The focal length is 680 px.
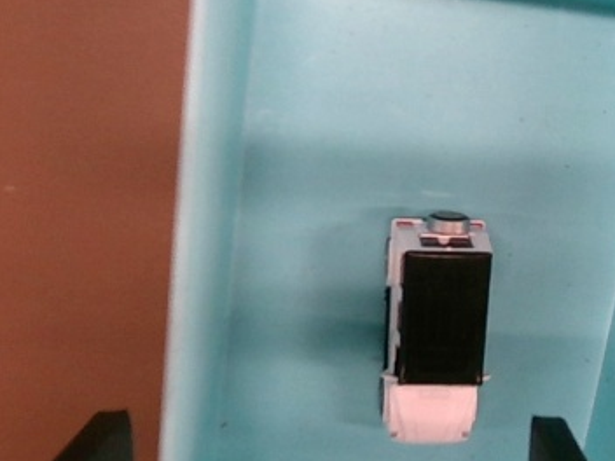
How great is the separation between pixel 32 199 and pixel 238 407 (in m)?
0.16

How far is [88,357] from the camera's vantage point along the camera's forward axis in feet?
1.25

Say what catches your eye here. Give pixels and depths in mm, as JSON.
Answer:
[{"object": "jeep", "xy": [437, 327], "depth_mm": 318}, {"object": "bin", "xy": [191, 203], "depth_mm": 274}]

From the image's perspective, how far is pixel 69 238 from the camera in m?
0.36

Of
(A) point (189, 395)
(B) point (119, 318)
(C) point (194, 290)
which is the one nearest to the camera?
(C) point (194, 290)

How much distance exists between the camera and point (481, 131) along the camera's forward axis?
34.4 centimetres

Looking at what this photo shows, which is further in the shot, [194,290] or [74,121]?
[74,121]

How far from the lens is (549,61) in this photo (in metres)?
0.33

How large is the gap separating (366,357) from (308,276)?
5.7 cm

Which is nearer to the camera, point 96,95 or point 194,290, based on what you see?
point 194,290

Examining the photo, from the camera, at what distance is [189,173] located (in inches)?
10.57

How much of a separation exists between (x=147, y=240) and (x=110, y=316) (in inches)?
1.87

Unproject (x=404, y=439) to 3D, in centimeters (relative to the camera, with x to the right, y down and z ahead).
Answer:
(5.0, 10.6, 34.7)

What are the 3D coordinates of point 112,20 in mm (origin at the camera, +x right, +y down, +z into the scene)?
(-94, -103, 336)

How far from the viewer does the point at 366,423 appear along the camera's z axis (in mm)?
391

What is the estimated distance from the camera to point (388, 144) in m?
0.35

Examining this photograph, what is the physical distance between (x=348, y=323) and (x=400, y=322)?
59mm

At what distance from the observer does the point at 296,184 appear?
1.166 feet
